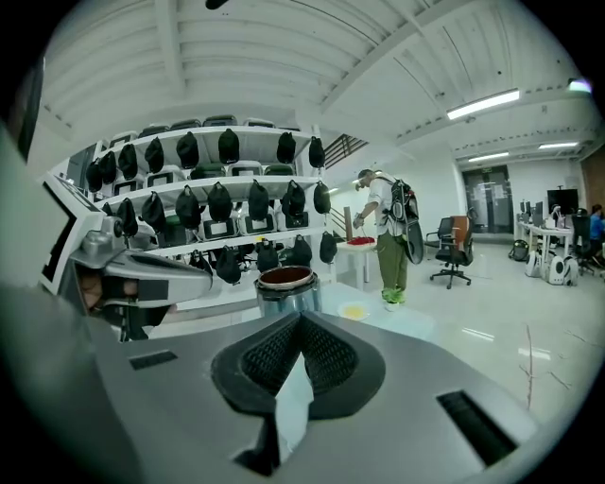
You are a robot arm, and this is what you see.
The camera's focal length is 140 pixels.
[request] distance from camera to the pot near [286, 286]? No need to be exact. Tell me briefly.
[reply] Roughly 0.5m from the viewpoint.
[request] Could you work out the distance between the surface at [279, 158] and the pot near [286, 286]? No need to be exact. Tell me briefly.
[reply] approx 1.0m
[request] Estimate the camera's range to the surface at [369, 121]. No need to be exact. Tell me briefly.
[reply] I'd say 2.0m.
